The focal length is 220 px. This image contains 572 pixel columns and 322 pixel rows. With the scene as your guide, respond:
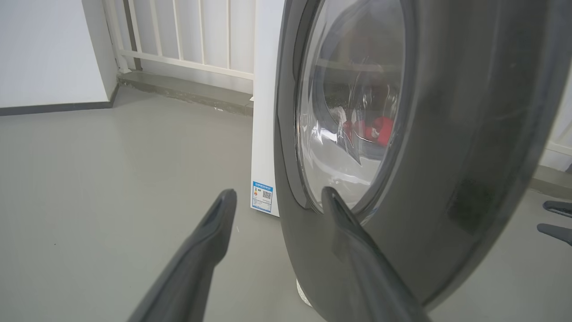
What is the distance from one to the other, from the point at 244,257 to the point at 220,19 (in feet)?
4.109

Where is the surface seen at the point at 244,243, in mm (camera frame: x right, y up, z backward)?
(-117, -202, -617)

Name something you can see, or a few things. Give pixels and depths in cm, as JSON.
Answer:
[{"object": "white railing", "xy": [178, 31], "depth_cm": 125.5}]

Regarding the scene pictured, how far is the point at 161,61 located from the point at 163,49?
7.3 centimetres

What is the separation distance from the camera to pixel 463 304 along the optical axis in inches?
23.21

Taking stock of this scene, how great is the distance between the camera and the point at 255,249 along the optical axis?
608 millimetres

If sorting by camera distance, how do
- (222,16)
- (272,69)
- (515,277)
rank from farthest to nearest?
(222,16) > (515,277) > (272,69)

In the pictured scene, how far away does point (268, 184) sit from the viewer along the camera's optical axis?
0.639m

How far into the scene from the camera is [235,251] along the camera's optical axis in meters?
0.588

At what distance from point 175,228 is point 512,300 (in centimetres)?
102.2

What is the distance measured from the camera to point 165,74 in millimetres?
1452

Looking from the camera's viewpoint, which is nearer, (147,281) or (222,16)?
(147,281)

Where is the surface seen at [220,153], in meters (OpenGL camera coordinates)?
(-0.279, 0.079, -0.947)

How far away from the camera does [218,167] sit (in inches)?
34.09

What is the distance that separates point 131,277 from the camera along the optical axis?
1.573ft

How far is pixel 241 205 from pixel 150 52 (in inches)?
50.45

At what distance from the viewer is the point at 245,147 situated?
1.018 metres

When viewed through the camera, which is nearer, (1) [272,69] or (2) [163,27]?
(1) [272,69]
